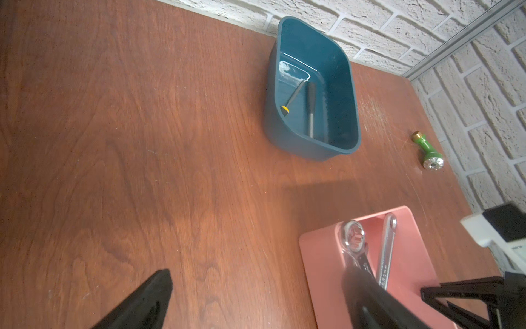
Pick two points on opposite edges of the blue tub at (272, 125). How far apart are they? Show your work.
True span ≈ 25.3 cm
Edge pixels: (309, 159), (321, 32)
Span in pixels = sqrt((321 - 309)^2 + (159 - 32)^2) = 128 px
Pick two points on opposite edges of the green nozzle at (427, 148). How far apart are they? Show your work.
True span ≈ 10.1 cm
Edge pixels: (420, 132), (436, 169)
Span in pixels = sqrt((436 - 420)^2 + (169 - 132)^2) = 40 px
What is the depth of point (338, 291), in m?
0.207
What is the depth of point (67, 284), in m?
0.169
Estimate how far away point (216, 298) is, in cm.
21.2
